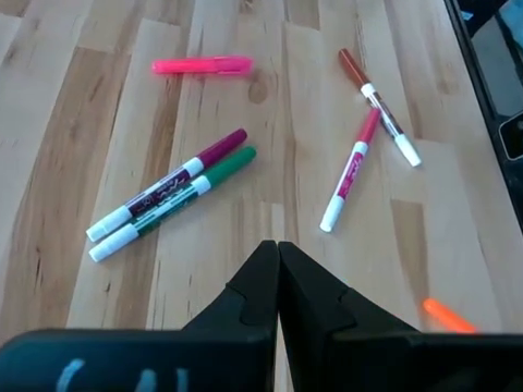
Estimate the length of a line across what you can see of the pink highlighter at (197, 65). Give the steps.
Real span ~ 8.4 cm
Endpoints: (153, 65), (251, 65)
Span in pixels = 251 - 153 = 98 px
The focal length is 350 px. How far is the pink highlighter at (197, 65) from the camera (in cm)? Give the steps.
Depth = focal length * real span / span in pixels = 350 * 8.4 / 98 = 30.0 cm
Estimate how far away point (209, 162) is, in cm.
26.0
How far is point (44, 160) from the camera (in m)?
0.236
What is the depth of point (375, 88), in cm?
35.0
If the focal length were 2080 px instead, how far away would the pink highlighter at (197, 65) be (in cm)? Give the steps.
Depth = focal length * real span / span in pixels = 2080 * 8.4 / 98 = 178.3 cm
